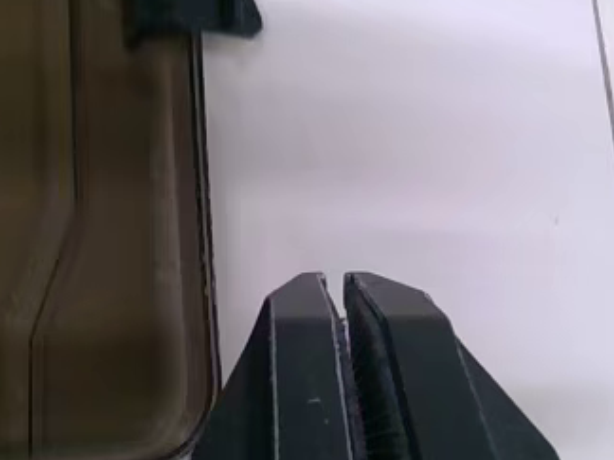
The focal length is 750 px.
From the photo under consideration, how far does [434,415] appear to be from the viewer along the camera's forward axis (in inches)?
2.65

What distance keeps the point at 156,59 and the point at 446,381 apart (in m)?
0.103

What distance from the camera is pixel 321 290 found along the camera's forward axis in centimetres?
8.8

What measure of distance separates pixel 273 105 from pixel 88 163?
4.9 centimetres

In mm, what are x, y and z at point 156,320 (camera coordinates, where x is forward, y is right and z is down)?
(138, -28, 17)

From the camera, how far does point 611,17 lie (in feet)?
0.834

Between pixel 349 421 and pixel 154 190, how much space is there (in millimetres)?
87

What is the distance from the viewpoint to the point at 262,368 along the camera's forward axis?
7.3 centimetres

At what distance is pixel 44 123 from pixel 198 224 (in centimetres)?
3.5

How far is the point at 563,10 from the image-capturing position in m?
0.241

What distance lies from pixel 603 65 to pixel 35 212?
0.188 metres

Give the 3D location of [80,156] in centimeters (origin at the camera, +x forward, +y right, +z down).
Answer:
(13.8, -4.3, -1.4)

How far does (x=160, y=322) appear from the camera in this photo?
0.139 meters

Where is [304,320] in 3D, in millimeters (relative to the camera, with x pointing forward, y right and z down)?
(80, 0, 10)

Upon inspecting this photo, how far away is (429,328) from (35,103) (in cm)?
9.2

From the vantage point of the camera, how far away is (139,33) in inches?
5.78

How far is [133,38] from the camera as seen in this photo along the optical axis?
0.148 meters

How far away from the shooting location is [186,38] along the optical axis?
0.153 m
